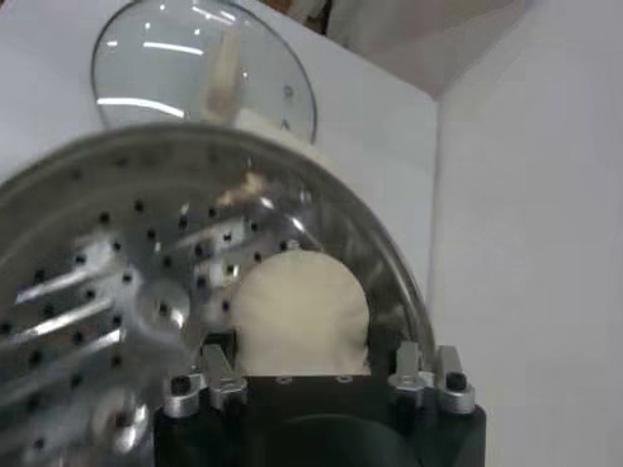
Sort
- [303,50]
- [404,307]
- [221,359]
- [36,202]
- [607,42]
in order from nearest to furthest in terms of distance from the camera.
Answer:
[221,359], [36,202], [404,307], [607,42], [303,50]

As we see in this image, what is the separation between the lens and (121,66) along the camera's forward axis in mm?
482

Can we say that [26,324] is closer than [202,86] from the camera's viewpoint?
Yes

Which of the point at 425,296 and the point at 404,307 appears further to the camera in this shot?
the point at 425,296

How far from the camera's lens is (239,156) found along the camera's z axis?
27.7 centimetres

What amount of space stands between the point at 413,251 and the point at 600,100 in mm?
269

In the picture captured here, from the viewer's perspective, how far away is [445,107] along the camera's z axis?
0.711 metres

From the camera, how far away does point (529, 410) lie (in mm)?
412

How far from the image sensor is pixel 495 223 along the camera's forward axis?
535 millimetres

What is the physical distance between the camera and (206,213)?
311 mm

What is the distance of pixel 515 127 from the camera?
559 millimetres

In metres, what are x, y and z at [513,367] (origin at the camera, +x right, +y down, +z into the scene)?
(0.209, 0.139, 0.444)

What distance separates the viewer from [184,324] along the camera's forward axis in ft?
0.921

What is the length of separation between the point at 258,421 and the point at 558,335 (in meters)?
0.384

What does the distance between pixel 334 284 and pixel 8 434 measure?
7.85 inches

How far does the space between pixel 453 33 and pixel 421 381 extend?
2.514 feet

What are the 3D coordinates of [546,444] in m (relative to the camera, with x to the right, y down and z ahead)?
(0.212, 0.191, 0.386)

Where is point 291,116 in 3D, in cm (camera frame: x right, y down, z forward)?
(-2.8, -15.8, 56.6)

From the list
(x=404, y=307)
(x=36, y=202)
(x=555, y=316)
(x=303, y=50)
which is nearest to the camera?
(x=36, y=202)

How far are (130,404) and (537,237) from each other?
43.8cm

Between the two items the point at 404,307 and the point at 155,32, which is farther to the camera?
the point at 155,32

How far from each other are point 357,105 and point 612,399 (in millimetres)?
464

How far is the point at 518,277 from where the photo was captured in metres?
0.479
